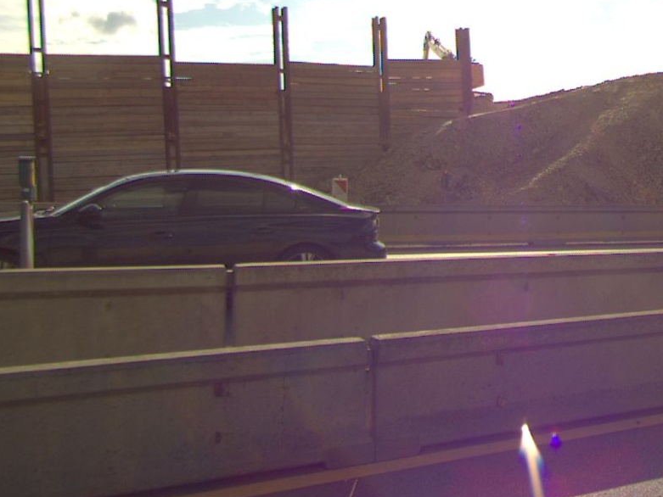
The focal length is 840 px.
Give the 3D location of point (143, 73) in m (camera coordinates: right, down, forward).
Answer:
(-4.97, -4.61, 24.04)

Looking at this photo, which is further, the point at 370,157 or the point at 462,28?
the point at 462,28

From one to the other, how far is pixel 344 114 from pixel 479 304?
20.0m

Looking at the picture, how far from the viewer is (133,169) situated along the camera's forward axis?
2421 cm

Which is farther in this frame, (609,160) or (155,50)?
(155,50)

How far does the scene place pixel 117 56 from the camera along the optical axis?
23.8 metres

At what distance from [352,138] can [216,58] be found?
4592mm

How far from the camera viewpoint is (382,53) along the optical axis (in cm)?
2627

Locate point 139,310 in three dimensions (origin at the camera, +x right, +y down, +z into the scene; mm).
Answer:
(-1214, 377, 5973)

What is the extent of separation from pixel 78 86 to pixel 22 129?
168 cm

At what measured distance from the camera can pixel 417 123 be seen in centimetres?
2681

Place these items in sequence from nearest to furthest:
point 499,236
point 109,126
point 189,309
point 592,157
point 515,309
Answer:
1. point 189,309
2. point 515,309
3. point 499,236
4. point 592,157
5. point 109,126

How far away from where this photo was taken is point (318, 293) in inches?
245

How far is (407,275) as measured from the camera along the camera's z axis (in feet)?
20.6

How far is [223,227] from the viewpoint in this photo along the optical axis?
352 inches

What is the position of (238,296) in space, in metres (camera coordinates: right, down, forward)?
(-0.60, 0.31, 6.05)

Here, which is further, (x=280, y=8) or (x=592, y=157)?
(x=280, y=8)

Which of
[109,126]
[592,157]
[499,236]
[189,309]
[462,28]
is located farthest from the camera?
[462,28]

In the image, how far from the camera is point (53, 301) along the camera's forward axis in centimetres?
588

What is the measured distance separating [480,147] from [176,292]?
17.4 m

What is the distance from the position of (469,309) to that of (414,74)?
21.1 m

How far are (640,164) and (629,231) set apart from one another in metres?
6.60

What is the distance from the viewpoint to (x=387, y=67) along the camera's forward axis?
26.4m
